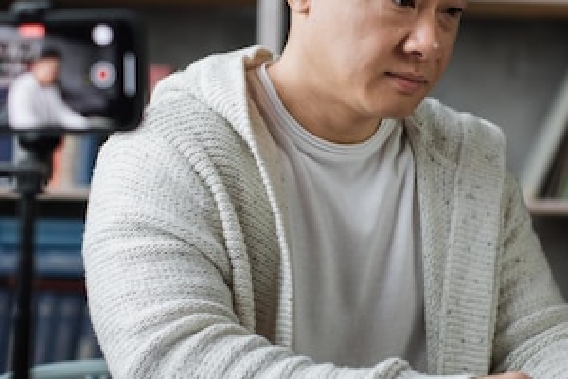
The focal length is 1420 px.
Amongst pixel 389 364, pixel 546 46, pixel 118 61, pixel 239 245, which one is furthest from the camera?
pixel 546 46

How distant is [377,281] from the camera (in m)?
1.83

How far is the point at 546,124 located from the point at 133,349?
2081mm

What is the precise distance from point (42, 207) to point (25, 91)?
2.40 meters

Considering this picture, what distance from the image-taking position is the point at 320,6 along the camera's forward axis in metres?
1.80

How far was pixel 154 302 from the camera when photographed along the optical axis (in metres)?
1.42

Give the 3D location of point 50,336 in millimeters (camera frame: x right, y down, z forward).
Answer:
(-505, 317, 3115)

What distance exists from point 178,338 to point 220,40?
2.08 m

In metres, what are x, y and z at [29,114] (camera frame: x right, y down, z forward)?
(-0.18, -0.05, 1.00)

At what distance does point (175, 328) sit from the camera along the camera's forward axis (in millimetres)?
1388

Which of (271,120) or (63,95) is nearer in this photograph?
(63,95)

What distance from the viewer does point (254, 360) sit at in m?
1.35

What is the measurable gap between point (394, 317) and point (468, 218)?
0.16 metres

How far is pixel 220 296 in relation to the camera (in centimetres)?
150

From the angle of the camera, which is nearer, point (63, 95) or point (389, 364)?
point (63, 95)

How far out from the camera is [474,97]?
11.3ft

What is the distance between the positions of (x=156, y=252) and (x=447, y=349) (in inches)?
17.3

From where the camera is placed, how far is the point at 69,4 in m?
3.37

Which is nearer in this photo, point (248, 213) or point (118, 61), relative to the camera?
point (118, 61)

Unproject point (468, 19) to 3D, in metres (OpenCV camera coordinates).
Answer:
(0.45, -0.41, 3.46)

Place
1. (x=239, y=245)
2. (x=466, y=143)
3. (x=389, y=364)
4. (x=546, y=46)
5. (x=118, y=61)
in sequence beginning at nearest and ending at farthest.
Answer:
(x=118, y=61)
(x=389, y=364)
(x=239, y=245)
(x=466, y=143)
(x=546, y=46)

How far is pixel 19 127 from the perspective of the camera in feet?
3.28

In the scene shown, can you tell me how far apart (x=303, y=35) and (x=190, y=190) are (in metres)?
0.34
